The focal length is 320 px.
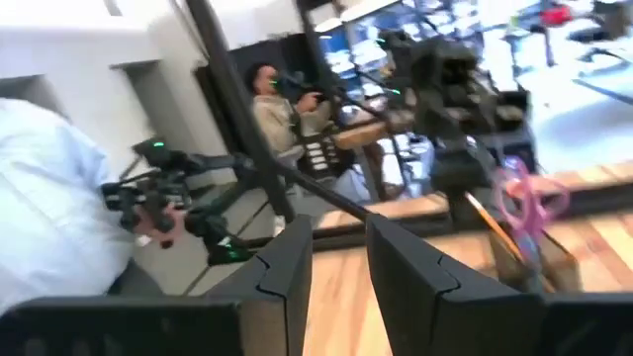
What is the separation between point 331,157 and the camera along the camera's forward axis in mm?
2231

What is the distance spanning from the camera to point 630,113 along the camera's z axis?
2704 millimetres

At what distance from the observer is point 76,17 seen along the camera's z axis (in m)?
3.603

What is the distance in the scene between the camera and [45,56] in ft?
10.800

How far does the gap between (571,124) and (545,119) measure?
334 millimetres

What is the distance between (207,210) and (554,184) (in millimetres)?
796

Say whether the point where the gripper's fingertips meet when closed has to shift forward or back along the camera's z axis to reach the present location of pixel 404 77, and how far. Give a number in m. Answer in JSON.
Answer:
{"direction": "forward", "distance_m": 0.366}

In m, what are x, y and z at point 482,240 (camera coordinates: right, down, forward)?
(0.302, 0.116, 0.578)

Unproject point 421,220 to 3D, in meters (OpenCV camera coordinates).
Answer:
(0.226, 0.092, 0.681)

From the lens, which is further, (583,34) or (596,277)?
(583,34)

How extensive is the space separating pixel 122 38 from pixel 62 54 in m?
0.803

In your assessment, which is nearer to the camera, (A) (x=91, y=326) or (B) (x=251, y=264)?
(A) (x=91, y=326)

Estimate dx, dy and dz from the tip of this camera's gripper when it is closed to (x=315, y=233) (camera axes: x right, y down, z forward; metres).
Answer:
(-0.011, 0.122, 0.677)

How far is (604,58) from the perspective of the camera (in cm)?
355.9

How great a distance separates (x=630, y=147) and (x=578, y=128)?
618 mm

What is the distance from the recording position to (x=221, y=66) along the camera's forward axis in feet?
1.965

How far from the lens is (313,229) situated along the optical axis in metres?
0.810

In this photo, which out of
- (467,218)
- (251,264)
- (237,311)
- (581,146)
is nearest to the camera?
(237,311)

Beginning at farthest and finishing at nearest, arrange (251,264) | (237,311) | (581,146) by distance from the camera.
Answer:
(581,146)
(251,264)
(237,311)

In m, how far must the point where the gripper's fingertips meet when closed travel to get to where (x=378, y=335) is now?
0.425

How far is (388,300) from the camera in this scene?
8.5 centimetres

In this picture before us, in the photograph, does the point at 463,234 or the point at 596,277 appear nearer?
the point at 596,277

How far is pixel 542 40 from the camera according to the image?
374.0cm

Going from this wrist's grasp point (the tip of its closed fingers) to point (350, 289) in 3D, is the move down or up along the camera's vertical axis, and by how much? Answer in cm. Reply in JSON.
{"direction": "down", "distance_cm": 18.6}

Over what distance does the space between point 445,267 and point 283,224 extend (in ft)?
2.148

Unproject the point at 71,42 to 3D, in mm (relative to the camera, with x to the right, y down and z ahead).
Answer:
(-2698, -1489, 3530)

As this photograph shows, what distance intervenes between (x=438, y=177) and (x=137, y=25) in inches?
195.79
